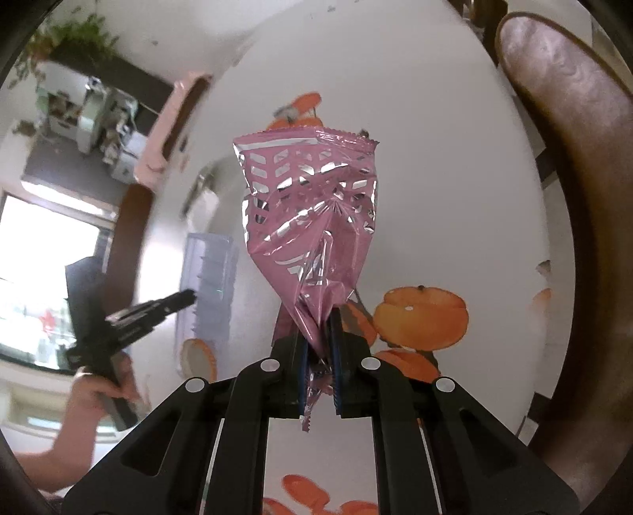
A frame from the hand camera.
Query: Which object has the greater depth, the table at (435,158) or the pink foil wrapper at (311,222)?
[a] the pink foil wrapper
[b] the table
Result: b
Query: open gripper how much for the pink foil wrapper at (311,222)?
[a] 9.7 centimeters
[b] 5.8 centimeters
Result: b
